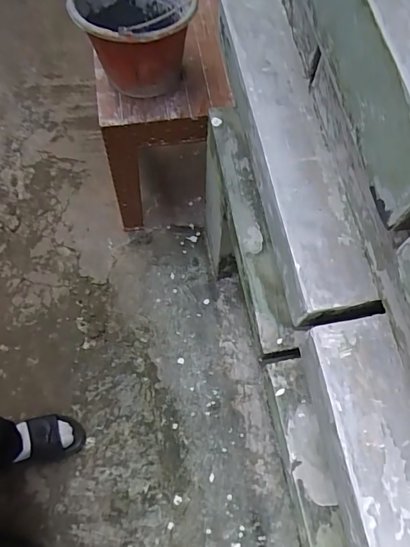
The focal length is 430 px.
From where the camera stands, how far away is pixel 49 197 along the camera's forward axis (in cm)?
148.2

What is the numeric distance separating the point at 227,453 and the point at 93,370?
1.476 feet

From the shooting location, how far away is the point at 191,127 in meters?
1.065

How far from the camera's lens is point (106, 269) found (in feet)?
4.557

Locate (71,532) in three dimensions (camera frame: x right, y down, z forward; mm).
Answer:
(-342, 664, 1109)

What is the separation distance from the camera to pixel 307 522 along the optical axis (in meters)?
0.659

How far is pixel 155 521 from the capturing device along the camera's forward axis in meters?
1.125

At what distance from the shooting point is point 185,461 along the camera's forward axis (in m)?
1.166

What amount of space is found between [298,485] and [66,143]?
1393mm

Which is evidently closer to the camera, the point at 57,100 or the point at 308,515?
the point at 308,515

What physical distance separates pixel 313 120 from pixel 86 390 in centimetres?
98.0

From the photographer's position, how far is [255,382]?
122.7cm

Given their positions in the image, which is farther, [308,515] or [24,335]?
[24,335]

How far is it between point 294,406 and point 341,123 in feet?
1.476

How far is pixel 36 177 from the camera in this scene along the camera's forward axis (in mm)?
1499

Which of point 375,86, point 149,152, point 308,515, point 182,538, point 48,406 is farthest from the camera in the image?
point 149,152

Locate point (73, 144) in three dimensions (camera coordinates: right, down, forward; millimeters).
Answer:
(-478, -468, 1591)

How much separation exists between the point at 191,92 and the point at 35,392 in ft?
3.094

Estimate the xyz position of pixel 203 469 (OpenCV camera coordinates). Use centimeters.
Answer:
(-0.4, 52.9, 115.5)

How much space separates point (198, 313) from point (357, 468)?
2.952ft

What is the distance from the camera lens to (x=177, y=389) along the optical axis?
1.238 m

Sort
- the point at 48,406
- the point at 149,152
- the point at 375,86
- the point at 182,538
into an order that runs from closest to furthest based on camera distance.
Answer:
the point at 375,86
the point at 182,538
the point at 48,406
the point at 149,152

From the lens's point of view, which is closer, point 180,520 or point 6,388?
point 180,520
